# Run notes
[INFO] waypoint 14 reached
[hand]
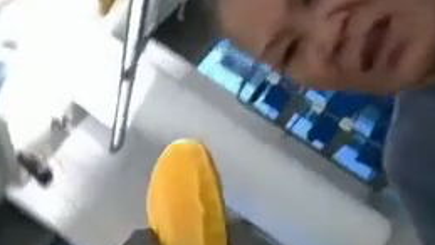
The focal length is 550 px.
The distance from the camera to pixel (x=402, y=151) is 0.61 metres.
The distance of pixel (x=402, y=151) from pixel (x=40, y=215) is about 4.09 metres.
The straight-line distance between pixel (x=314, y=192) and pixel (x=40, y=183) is 2.20 metres.
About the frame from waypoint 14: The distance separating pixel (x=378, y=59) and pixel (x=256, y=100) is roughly 4.08 metres.
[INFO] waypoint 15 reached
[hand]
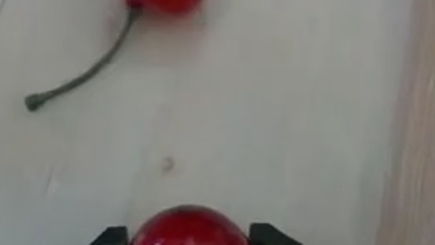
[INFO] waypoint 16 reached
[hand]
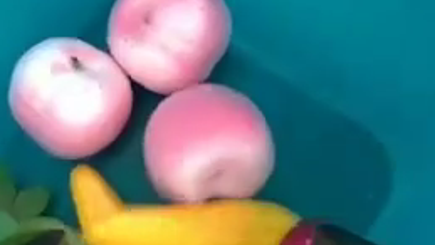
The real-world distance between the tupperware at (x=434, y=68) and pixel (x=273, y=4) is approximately 0.04 metres.
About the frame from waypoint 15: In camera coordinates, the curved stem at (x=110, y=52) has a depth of 0.12 metres.
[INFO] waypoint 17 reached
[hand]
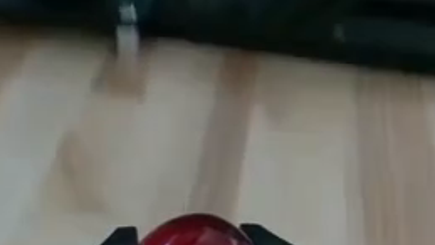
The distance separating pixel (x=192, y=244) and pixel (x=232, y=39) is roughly 0.25 metres.
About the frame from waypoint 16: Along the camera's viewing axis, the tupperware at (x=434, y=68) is 0.13 metres out.
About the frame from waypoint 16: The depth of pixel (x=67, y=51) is 0.14 metres.
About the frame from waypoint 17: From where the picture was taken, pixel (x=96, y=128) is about 0.27 metres away.
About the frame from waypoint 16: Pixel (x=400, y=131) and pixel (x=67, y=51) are 0.09 metres apart.
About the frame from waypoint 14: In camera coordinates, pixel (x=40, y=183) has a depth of 4.34 metres.
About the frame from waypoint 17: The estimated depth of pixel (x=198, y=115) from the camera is 0.28 metres.
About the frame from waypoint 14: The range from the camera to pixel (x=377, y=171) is 4.36 metres.
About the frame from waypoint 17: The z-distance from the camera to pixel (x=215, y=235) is 0.09 metres.
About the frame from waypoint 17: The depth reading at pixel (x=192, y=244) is 0.09 metres.
